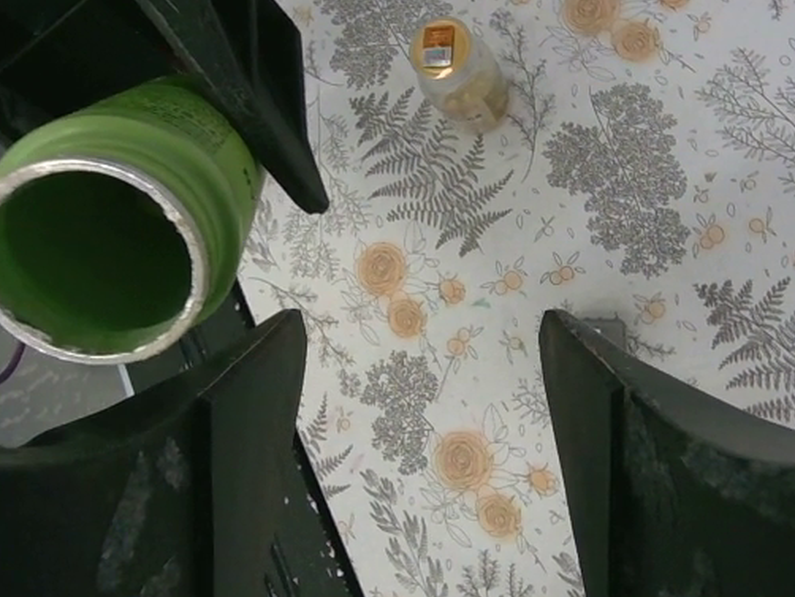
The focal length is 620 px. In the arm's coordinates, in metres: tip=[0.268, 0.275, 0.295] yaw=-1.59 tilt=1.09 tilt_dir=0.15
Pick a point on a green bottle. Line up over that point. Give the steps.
Green bottle: at (108, 225)
Spot straight below the gripper: (556, 352)
Error right in the picture ~ -0.065 m
Error up in the picture ~ 0.024 m
Picture right, in the arm's axes = (cos(yaw), sin(yaw)) = (cos(-1.59), sin(-1.59)) = (-0.019, -1.000)
Picture up, in the arm's axes = (-sin(yaw), cos(yaw)) = (1.000, -0.019)
Move = error right * picture right + error up * picture up = -0.065 * (-0.019, -1.000) + 0.024 * (1.000, -0.019) = (0.025, 0.065) m
Target = tip + move = (0.268, 0.275) + (0.025, 0.065) = (0.293, 0.340) m
Length of the move = sqrt(0.025**2 + 0.065**2) = 0.070 m
Lined up to begin with (within 0.02 m)? 0.070 >= 0.02, so no
